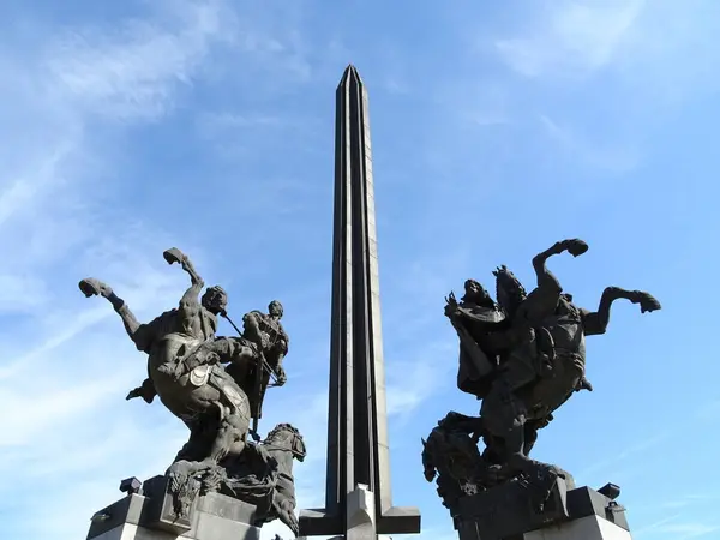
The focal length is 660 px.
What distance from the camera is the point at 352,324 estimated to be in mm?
10625

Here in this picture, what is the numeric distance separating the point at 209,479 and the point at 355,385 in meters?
2.75

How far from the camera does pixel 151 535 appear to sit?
731 cm

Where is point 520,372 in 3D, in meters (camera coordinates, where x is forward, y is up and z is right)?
(8.60, -1.34, 2.09)

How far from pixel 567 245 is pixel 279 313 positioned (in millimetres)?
4421

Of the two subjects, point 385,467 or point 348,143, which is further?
point 348,143

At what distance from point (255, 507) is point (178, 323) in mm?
2583

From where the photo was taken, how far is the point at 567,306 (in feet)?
29.0

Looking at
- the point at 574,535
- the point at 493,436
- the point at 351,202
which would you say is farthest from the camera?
the point at 351,202

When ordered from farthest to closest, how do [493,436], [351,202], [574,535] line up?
[351,202], [493,436], [574,535]

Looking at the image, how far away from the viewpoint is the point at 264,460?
8742 millimetres

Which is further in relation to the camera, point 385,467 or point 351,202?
point 351,202

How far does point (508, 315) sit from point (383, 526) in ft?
10.8

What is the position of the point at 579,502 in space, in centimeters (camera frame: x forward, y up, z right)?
(717, -252, 238)

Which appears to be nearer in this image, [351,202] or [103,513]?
[103,513]

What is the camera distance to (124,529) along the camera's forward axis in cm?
711

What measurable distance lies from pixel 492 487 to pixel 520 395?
4.17 feet

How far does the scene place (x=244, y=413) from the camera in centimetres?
902

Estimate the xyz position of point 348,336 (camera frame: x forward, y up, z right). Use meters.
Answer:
(10.45, -1.05, -0.18)

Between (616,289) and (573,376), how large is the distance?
1.39m

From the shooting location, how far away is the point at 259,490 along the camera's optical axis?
27.5ft

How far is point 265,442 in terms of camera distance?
9.19 m

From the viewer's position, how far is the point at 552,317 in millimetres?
8789
